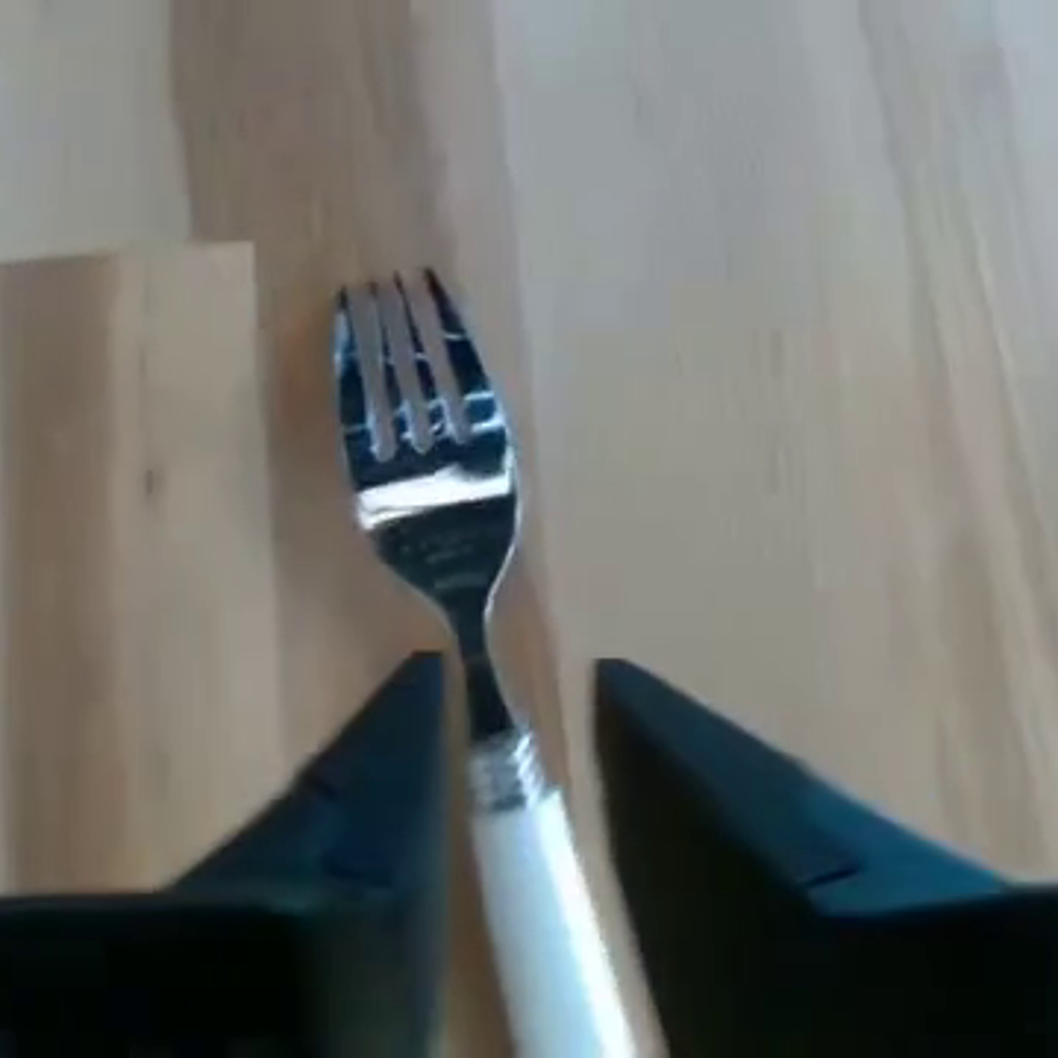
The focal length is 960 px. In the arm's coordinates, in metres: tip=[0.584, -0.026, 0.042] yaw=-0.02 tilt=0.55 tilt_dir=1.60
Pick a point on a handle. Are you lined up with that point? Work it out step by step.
Handle: at (518, 865)
Going straight down, the gripper lands at: (529, 696)
Offset right in the picture ≈ -0.002 m
Offset up in the picture ≈ -0.022 m
Picture right, in the arm's axes = (cos(yaw), sin(yaw)) = (cos(-0.02), sin(-0.02)) = (1.000, -0.020)
Picture up, in the arm's axes = (-sin(yaw), cos(yaw)) = (0.020, 1.000)
Move = offset right × picture right + offset up × picture up = -0.002 × (1.000, -0.020) + (-0.022) × (0.020, 1.000) = (-0.002, -0.022) m
New position = tip + move = (0.584, -0.026) + (-0.002, -0.022) = (0.582, -0.048) m
Length of the move = √((-0.002)² + (-0.022)²) = 0.022 m
Lined up (within 0.02 m)? 0.022 ≥ 0.02, so no
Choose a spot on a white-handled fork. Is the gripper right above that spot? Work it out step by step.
White-handled fork: at (433, 468)
Going straight down, the gripper lands at: (529, 696)
Offset right in the picture ≈ -0.014 m
Offset up in the picture ≈ 0.032 m
Picture right, in the arm's axes = (cos(yaw), sin(yaw)) = (cos(-0.02), sin(-0.02)) = (1.000, -0.020)
Picture up, in the arm's axes = (-sin(yaw), cos(yaw)) = (0.020, 1.000)
Move = offset right × picture right + offset up × picture up = -0.014 × (1.000, -0.020) + 0.032 × (0.020, 1.000) = (-0.013, 0.032) m
New position = tip + move = (0.584, -0.026) + (-0.013, 0.032) = (0.571, 0.006) m
Length of the move = √((-0.013)² + 0.032²) = 0.035 m
Lined up (within 0.02 m)? 0.035 ≥ 0.02, so no
